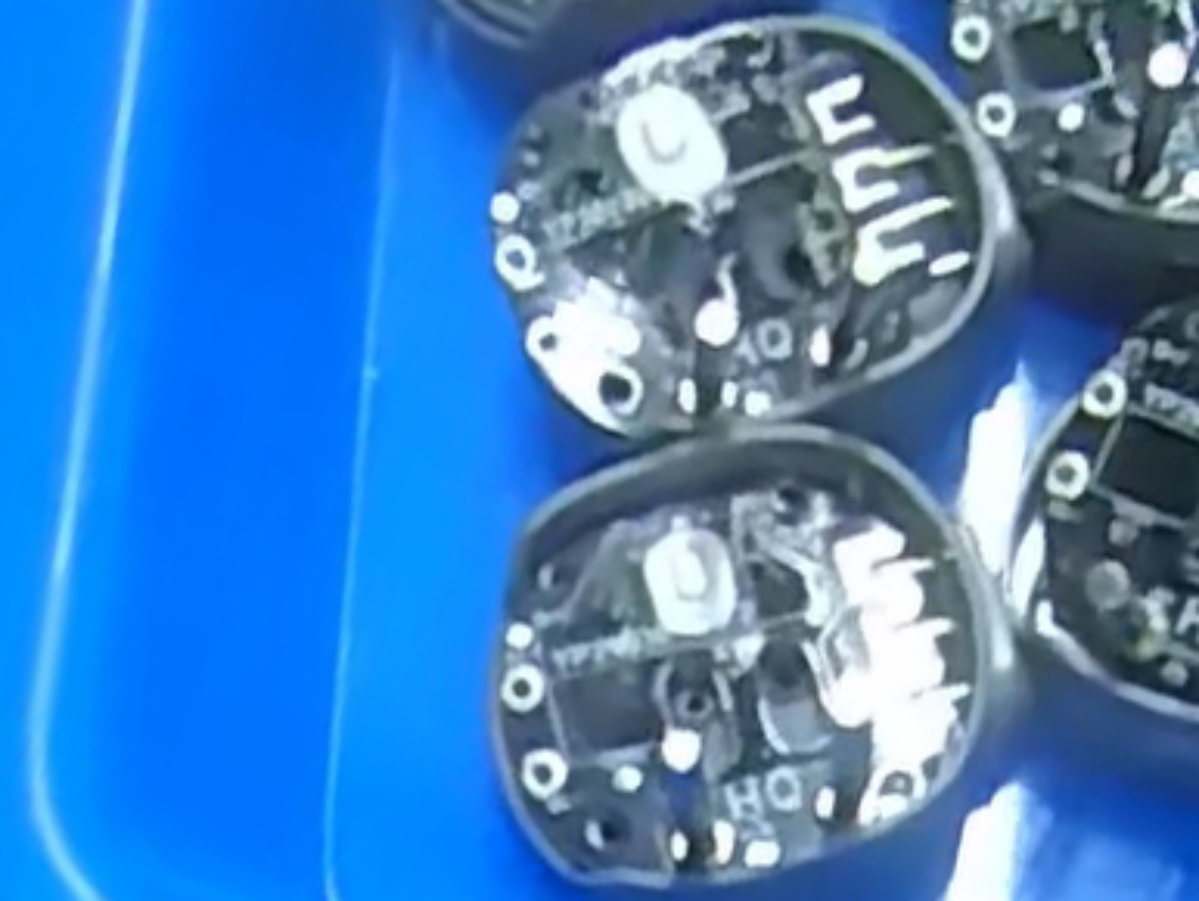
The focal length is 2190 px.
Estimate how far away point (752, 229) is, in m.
0.12
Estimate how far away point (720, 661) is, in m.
0.12
